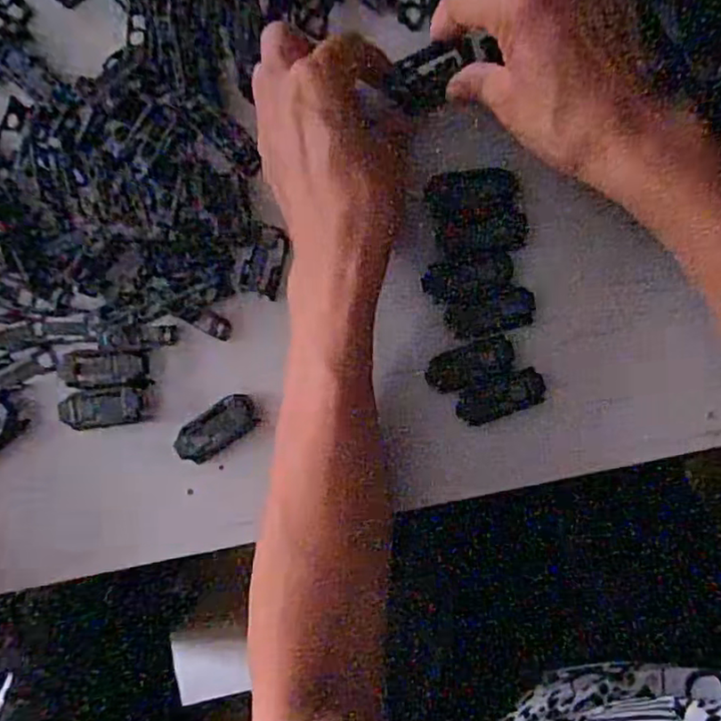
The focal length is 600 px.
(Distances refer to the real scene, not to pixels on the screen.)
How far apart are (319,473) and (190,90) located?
23.7cm

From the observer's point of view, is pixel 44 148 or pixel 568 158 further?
pixel 44 148

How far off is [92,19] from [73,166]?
0.087m

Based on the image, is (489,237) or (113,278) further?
(113,278)

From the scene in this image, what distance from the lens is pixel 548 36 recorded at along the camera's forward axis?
0.267m

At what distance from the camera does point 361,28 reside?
1.252 feet

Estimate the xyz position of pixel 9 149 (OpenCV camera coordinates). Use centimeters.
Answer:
(-19.8, -11.7, 40.9)

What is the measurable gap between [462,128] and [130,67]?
0.632 feet

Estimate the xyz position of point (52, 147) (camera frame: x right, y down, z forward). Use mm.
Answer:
(-171, -117, 400)

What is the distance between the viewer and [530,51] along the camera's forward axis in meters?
0.272

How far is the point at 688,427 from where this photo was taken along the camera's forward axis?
0.317 m

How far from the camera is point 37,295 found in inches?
15.52

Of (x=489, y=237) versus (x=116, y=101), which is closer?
(x=489, y=237)

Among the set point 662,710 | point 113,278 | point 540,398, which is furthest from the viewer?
point 113,278

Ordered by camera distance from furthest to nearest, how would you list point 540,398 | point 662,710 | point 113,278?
1. point 113,278
2. point 540,398
3. point 662,710

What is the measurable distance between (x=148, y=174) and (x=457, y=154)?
174 mm

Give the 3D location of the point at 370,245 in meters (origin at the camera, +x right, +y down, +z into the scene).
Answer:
(0.008, -0.053, 0.302)

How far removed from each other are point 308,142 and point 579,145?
126 mm

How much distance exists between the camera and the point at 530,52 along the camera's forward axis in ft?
0.893

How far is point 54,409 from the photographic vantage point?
1.254 feet

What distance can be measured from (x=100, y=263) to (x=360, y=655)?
10.45 inches

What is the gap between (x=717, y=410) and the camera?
1.019ft

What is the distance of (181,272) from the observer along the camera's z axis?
37.4 centimetres
